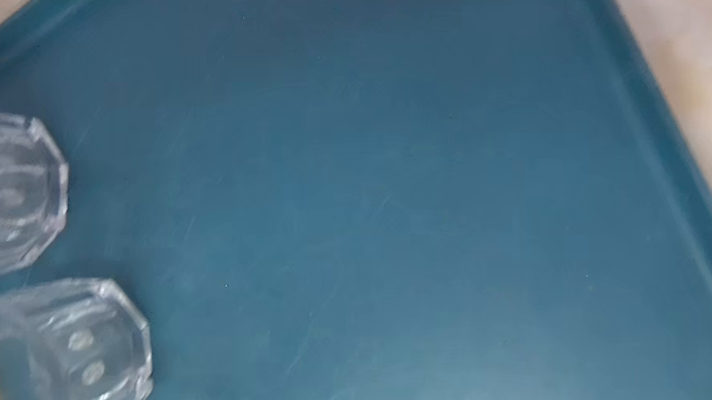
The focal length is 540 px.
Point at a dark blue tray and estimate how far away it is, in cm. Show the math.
Position in the image: (393, 205)
Edges: (152, 335), (652, 78)
Size in the image = √((652 - 152)² + (335 - 78)²) = 562 px
True size ≈ 22.2 cm
Distance from the camera = focal length × true size / size in the image = 540 × 22.2 / 562 = 21.3 cm
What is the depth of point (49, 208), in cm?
24.5
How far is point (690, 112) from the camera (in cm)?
17.9
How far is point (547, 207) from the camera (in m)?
0.190
